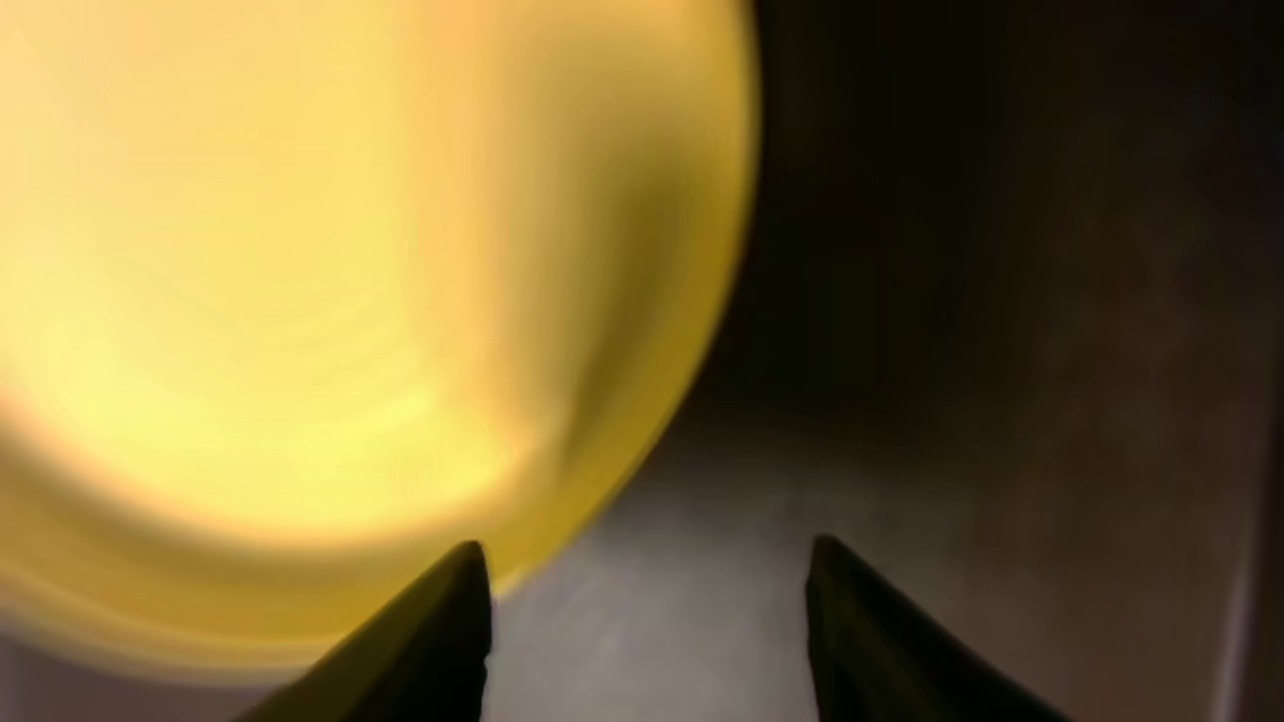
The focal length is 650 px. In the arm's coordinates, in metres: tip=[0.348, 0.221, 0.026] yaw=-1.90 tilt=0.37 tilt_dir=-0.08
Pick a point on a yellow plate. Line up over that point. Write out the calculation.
Yellow plate: at (372, 209)
Going straight down, the gripper lands at: (652, 523)
Error right in the picture ≈ -0.054 m
Error up in the picture ≈ 0.061 m
Picture right, in the arm's axes = (cos(yaw), sin(yaw)) = (cos(-1.90), sin(-1.90)) = (-0.323, -0.946)
Picture up, in the arm's axes = (-sin(yaw), cos(yaw)) = (0.946, -0.323)
Move = error right × picture right + error up × picture up = -0.054 × (-0.323, -0.946) + 0.061 × (0.946, -0.323) = (0.075, 0.031) m
Goal = tip + move = (0.348, 0.221) + (0.075, 0.031) = (0.423, 0.252) m
Length of the move = √(0.075² + 0.031²) = 0.081 m
Lined up already (within 0.02 m)? 0.081 ≥ 0.02, so no
